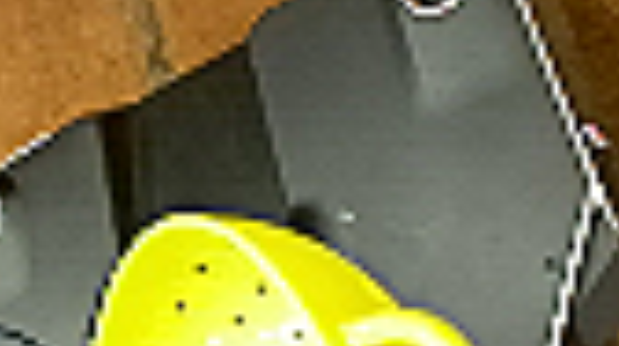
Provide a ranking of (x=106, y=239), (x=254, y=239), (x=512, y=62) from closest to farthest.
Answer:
(x=254, y=239), (x=512, y=62), (x=106, y=239)

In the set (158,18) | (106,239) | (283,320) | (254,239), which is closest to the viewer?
(254,239)

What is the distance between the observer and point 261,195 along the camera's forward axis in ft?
1.854

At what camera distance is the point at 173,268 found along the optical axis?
19.7 cm

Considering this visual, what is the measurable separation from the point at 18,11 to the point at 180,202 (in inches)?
27.48

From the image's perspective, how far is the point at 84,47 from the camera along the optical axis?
3.468 feet

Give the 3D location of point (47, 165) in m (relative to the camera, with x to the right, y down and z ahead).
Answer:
(-0.267, -0.007, 0.690)

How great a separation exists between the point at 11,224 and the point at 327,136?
1.237ft

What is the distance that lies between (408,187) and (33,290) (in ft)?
1.349

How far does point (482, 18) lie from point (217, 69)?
0.814 feet

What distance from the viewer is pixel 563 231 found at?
0.434 metres

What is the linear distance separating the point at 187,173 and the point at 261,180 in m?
0.088

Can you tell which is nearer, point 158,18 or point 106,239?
point 106,239

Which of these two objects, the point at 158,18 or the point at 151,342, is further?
the point at 158,18

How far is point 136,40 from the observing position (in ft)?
3.305

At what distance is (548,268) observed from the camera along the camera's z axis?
0.437m

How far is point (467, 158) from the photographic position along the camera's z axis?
18.70 inches

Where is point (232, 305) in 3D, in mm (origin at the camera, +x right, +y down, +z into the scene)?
(-23, 40, 198)

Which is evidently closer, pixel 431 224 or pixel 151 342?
pixel 151 342

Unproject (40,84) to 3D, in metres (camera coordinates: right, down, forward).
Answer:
(-0.434, -0.143, 1.097)

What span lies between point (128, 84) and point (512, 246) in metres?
0.715

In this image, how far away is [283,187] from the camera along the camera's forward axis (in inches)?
21.53

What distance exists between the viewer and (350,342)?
0.449 feet
